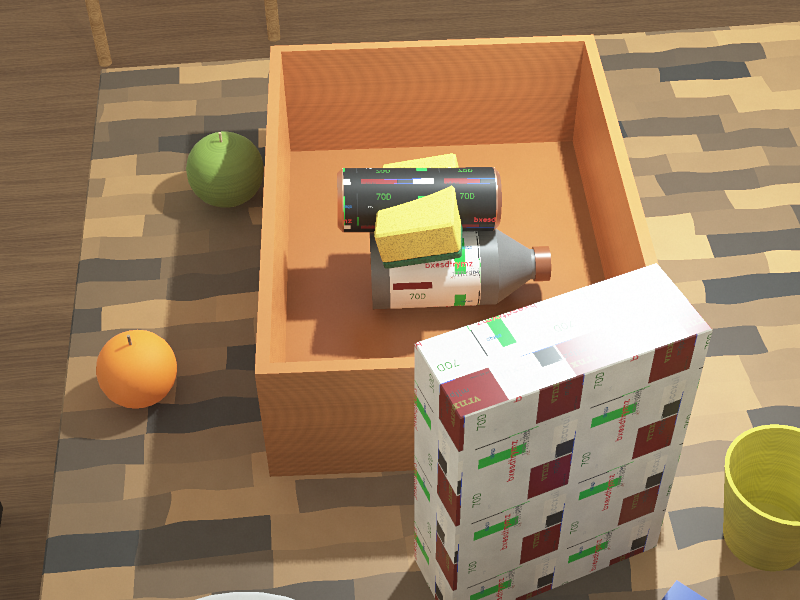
Which is nearest the camera out of the sponge at (421, 223) and the box at (552, 436)? Return JSON.
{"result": "box"}
At what distance from the camera does the surface at (154, 159) appear, in cm? Return JSON.
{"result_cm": 118.9}
What is the distance between the camera and the surface at (559, 321), in cm? Return JSON.
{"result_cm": 71.2}
The can at (414, 185) — depth, in cm? Return JSON.
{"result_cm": 97.7}
